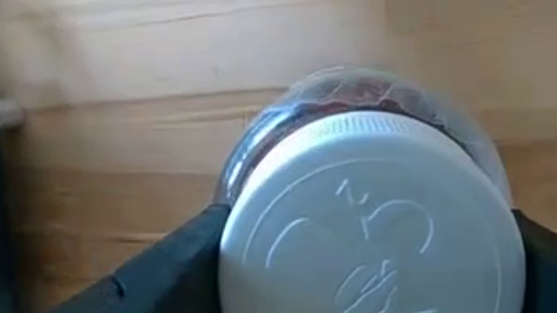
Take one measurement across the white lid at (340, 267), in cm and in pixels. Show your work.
True span ~ 4.7 cm
Edge pixels: (220, 267), (523, 267)
Span in the image = 523 - 220 = 303 px
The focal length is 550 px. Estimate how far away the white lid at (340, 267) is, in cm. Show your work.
Distance = focal length * true span / span in the image = 550 * 4.7 / 303 = 8.5 cm
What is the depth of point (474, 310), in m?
0.085
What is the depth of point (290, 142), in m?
0.087
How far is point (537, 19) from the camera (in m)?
0.175
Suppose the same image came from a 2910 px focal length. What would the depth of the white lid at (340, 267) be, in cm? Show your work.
Distance = focal length * true span / span in the image = 2910 * 4.7 / 303 = 45.1 cm
